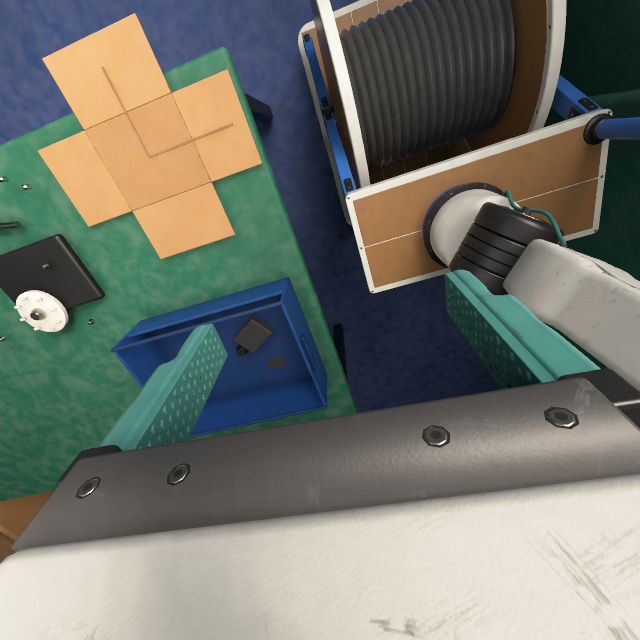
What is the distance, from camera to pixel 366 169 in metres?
0.748

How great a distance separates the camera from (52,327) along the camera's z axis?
2.988ft

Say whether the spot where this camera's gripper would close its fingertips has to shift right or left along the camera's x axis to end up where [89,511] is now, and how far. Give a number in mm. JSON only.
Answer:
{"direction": "left", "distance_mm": 48}

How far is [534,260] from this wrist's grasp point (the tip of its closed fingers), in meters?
0.410

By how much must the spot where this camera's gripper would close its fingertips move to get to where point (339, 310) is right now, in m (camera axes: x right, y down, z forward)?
(0.105, -0.052, 1.606)

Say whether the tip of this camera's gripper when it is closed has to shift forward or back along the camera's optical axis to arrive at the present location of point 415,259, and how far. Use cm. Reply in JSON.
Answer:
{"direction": "forward", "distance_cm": 58.8}

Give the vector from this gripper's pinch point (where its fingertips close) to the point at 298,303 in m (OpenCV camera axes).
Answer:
(-0.065, -0.045, 0.739)

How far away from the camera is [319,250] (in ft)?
5.209

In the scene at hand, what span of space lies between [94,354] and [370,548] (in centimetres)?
122.4

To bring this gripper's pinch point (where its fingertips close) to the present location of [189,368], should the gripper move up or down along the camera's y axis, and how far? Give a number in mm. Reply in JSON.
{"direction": "down", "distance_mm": 21}

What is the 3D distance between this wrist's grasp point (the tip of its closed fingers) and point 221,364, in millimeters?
57

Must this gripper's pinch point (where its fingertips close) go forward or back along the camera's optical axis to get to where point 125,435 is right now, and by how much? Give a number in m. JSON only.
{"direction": "back", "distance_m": 0.056}

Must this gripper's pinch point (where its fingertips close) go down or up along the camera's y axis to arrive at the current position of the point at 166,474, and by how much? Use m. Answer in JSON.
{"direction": "down", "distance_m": 0.033}

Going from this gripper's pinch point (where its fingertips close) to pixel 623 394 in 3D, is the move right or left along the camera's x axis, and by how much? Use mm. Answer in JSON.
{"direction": "right", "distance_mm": 60}

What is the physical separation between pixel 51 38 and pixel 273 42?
843 millimetres

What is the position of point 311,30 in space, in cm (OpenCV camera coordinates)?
(-2.8, -96.8, 105.3)

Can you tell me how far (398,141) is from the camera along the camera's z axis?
823 millimetres

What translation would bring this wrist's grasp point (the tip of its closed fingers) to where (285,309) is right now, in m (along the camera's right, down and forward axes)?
(-0.086, -0.024, 0.597)

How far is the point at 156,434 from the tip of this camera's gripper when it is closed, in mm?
85

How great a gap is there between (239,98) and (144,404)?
75.7cm
